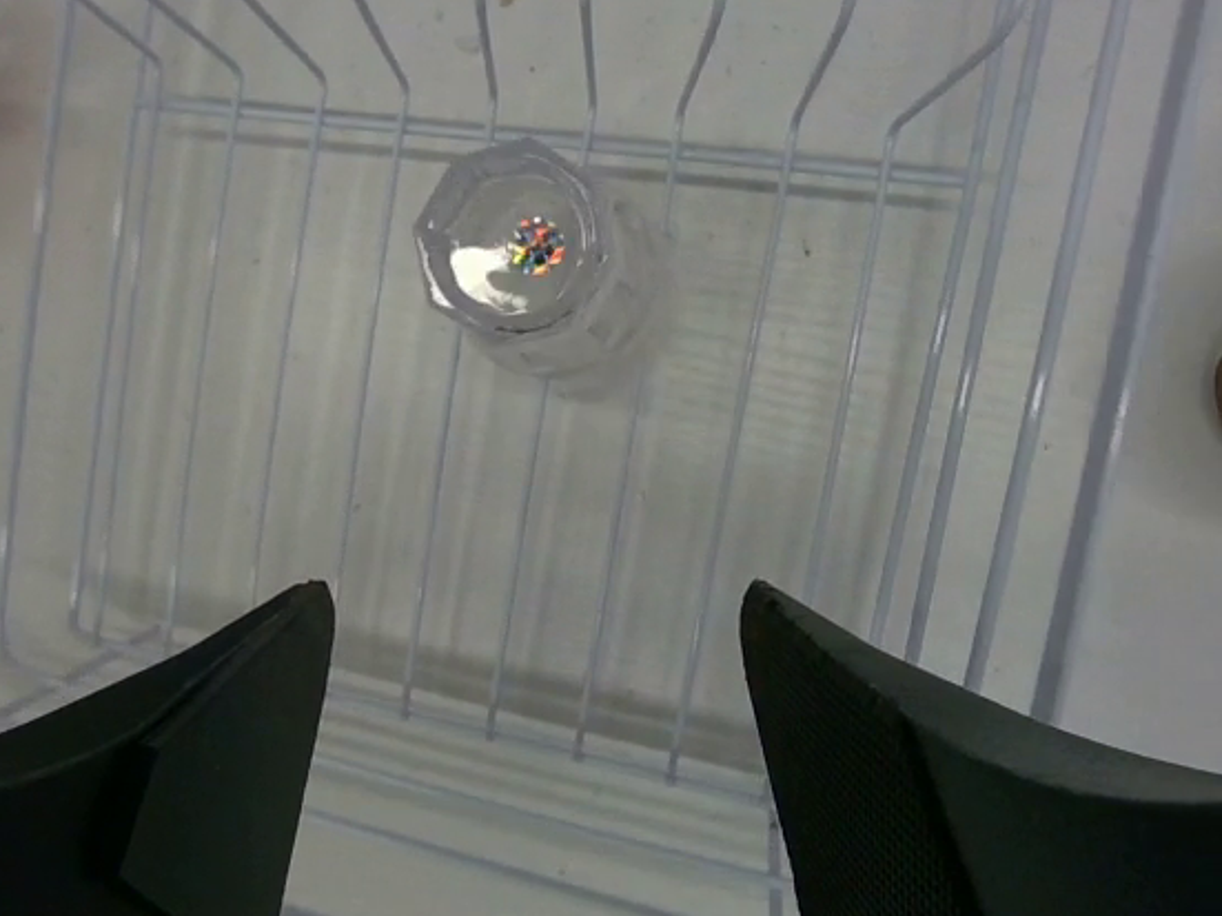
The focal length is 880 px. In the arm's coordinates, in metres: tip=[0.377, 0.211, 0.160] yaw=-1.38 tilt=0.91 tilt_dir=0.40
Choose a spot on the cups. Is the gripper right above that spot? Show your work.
Cups: pixel (526, 269)
Going straight down, the gripper lands at: (646, 538)
Gap right in the image ~ -0.014 m
Gap up in the image ~ 0.067 m
Image right, in the arm's axes = (cos(yaw), sin(yaw)) = (cos(-1.38), sin(-1.38)) = (0.190, -0.982)
Image up, in the arm's axes = (-sin(yaw), cos(yaw)) = (0.982, 0.190)
Move = gap right * image right + gap up * image up = -0.014 * (0.190, -0.982) + 0.067 * (0.982, 0.190) = (0.063, 0.026) m
Target = tip + move = (0.377, 0.211) + (0.063, 0.026) = (0.440, 0.237) m
Distance to move = sqrt(0.063**2 + 0.026**2) = 0.068 m
Lined up (within 0.02 m)? 0.068 >= 0.02, so no
